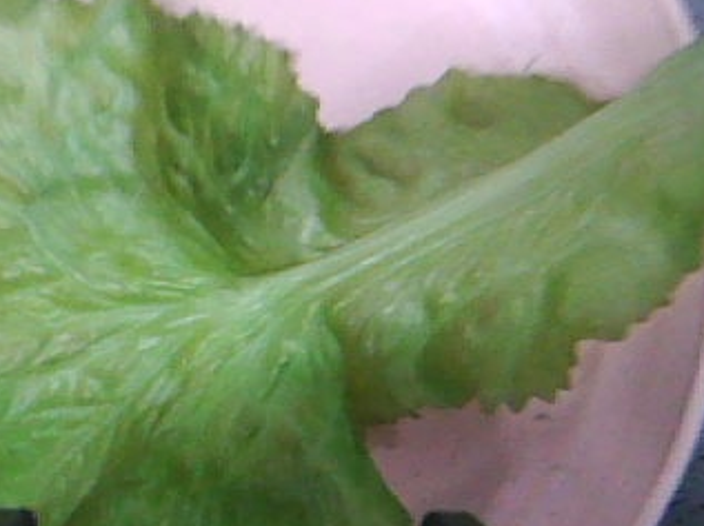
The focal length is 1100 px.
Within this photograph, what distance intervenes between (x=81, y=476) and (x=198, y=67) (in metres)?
0.079

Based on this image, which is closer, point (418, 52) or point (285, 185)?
point (285, 185)

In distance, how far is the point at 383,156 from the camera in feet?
0.648

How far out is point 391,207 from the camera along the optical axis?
0.192 metres

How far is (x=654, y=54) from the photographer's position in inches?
7.78

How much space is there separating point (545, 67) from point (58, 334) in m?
0.101

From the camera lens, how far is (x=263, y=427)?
0.600 feet

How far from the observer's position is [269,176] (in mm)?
199

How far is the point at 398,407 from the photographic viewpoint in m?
0.189

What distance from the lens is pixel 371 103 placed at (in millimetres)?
215

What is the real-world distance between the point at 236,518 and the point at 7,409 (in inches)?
1.69

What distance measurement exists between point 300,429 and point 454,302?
0.033 metres

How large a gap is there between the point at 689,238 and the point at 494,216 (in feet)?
0.100

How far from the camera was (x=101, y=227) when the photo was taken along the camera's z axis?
0.598 feet

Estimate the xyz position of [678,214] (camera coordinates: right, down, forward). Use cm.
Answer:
(5.2, -0.8, 18.4)

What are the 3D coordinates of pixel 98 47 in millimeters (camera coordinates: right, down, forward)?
(-44, -38, 191)

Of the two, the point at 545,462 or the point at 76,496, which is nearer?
the point at 76,496

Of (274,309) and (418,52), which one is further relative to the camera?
(418,52)

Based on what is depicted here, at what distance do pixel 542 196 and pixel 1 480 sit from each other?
101mm

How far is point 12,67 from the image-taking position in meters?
0.191

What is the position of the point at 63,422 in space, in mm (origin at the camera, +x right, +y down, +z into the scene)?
(-48, 27, 179)
